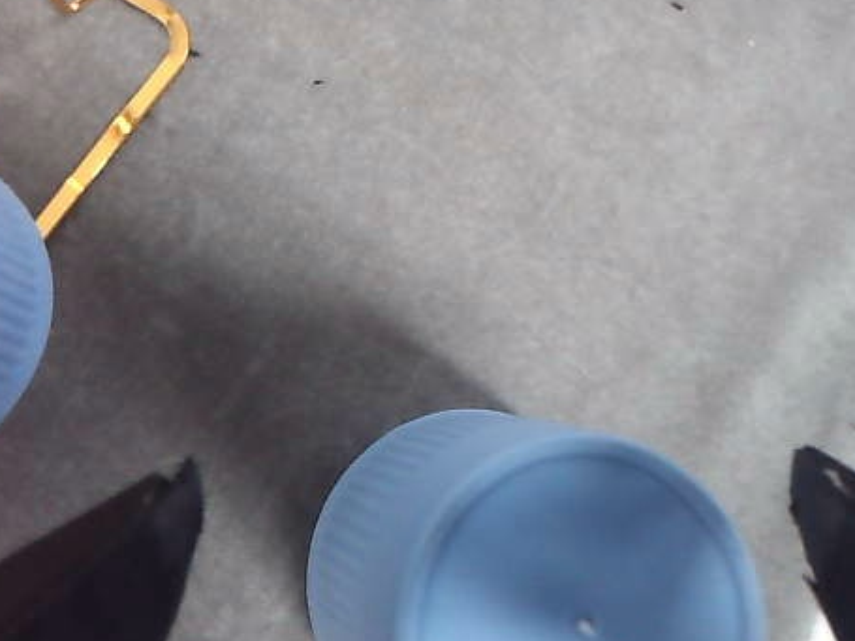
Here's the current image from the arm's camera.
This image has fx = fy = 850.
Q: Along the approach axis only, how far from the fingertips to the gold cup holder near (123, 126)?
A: 15.2 centimeters.
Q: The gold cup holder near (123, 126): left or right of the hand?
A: Left.
